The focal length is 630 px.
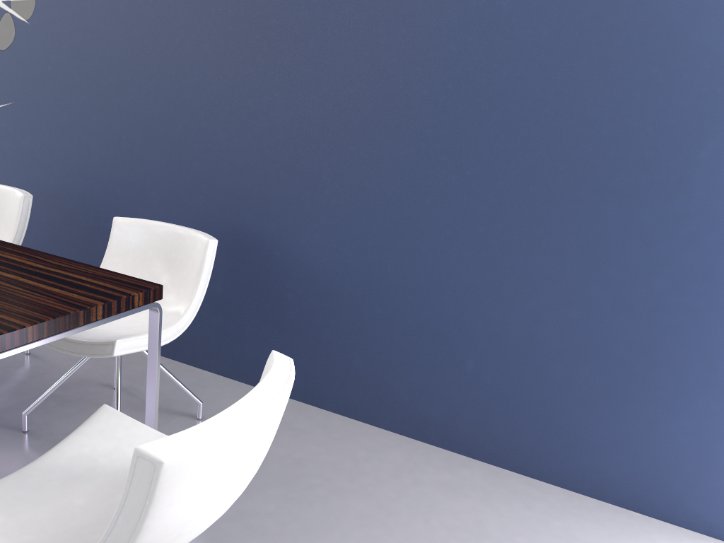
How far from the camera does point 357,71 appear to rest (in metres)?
2.54

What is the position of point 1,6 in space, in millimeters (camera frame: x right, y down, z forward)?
(-1868, -1373, 3252)

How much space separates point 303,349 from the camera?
9.50ft

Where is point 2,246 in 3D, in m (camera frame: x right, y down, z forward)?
(-1.20, -0.08, 2.09)

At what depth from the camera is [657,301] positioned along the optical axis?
7.37 feet

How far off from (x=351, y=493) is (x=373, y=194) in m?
1.18

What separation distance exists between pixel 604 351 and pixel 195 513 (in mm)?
1723

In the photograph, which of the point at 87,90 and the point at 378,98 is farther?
the point at 87,90

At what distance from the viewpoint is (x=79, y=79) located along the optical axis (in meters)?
3.13

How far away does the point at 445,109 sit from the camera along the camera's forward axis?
2423mm

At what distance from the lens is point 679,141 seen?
212 centimetres

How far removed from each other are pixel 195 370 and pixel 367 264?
111 centimetres

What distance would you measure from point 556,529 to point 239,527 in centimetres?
112

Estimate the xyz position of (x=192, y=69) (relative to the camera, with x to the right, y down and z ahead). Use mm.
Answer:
(-771, -919, 2854)

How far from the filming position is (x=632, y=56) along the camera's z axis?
2.13 m

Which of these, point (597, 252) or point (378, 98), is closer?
point (597, 252)

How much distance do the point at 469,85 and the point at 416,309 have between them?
3.02 ft

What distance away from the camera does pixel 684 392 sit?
2267mm

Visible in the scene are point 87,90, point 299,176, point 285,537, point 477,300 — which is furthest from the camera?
point 87,90

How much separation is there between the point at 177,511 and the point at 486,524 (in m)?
1.46

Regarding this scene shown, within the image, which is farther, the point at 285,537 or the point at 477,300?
the point at 477,300

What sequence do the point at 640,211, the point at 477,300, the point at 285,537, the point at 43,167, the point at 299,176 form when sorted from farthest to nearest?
the point at 43,167 → the point at 299,176 → the point at 477,300 → the point at 640,211 → the point at 285,537

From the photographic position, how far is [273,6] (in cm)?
263
